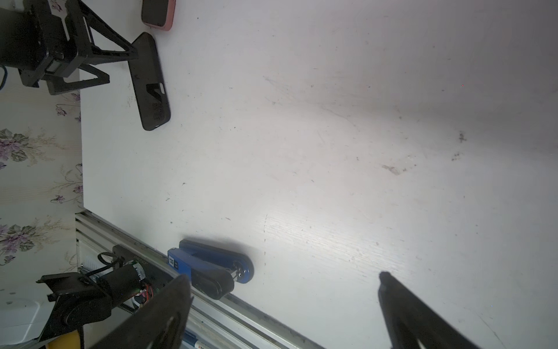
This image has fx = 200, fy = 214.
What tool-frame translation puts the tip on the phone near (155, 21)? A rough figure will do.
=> Left 22 cm, up 16 cm, forward 34 cm
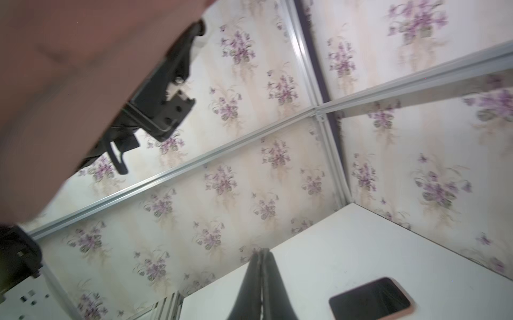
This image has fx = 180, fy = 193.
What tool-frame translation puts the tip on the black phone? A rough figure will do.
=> Right 25 cm, down 33 cm, forward 16 cm
